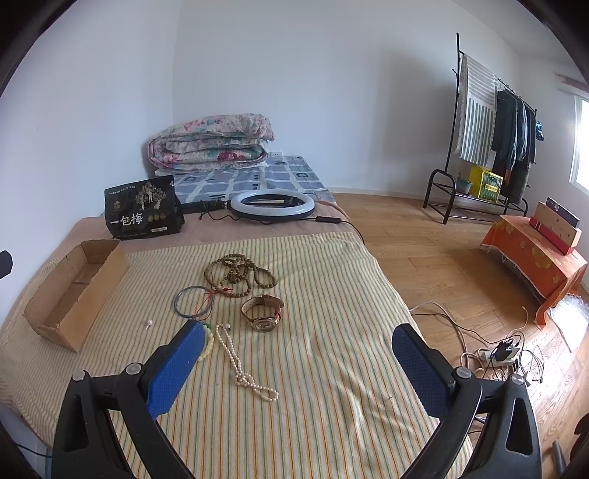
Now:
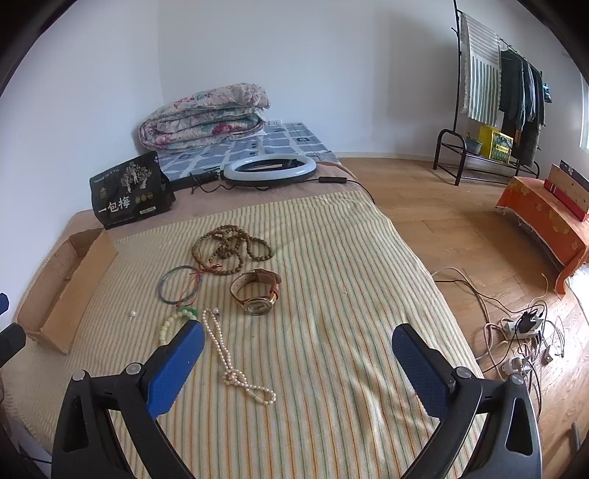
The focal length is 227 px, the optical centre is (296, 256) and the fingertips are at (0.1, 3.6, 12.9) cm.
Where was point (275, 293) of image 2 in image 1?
[279, 315]
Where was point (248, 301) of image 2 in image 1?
[256, 320]
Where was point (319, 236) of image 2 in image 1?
[315, 271]
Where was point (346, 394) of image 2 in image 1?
[334, 395]
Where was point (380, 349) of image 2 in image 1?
[361, 362]
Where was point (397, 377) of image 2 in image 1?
[375, 385]
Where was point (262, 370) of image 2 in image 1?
[267, 375]
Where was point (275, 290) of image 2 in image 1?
[279, 312]
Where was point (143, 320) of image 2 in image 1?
[159, 329]
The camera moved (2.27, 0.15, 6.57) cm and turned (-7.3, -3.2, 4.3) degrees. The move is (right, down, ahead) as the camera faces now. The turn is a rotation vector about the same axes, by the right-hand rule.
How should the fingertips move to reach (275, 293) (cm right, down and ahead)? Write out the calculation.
Same point in image 1: (279, 315)
Lens distortion: small
Corrected for the turn = (279, 315) rotated by (7.3, 3.2, -4.3) degrees = (295, 285)
Disparity in x = 295 - 275 = 20 px
Pixels from centre = 295 - 296 = -1 px
Depth = (focal length · move right - pixels from centre · move ahead) / disparity = (227 · 2.27 - (-1) · 6.57) / 20 = (515.29 - (-6.57)) / 20 = 521.86 / 20 = 26.1 cm
Right of the camera = (x - centre x) · depth / focal length = (275 - 296) · 26.1 / 227 = -2.4 cm
Down from the camera = (y - centre y) · depth / focal length = (293 - 256) · 26.1 / 227 = 4.3 cm
Offset = (right, down, depth) - fingertips = (-2.4, 4.3, 26.1) - (0.1, 3.6, 12.9) = (-2.5, 0.7, 13.2) cm
Would the fingertips close on that exact spot? no
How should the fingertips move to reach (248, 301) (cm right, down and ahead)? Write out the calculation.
Same point in image 1: (256, 320)
Lens distortion: small
Corrected for the turn = (256, 320) rotated by (7.3, 3.2, -4.3) degrees = (274, 292)
Disparity in x = 274 - 248 = 26 px
Pixels from centre = 274 - 296 = -22 px
Depth = (focal length · move right - pixels from centre · move ahead) / disparity = (227 · 2.27 - (-22) · 6.57) / 26 = (515.29 - (-144.54)) / 26 = 659.83 / 26 = 25.4 cm
Right of the camera ≈ -5.5 cm
Down from the camera ≈ 5.3 cm
Offset = (right, down, depth) - fingertips = (-5.5, 5.3, 25.4) - (0.1, 3.6, 12.9) = (-5.6, 1.7, 12.5) cm
Would the fingertips close on that exact spot? no
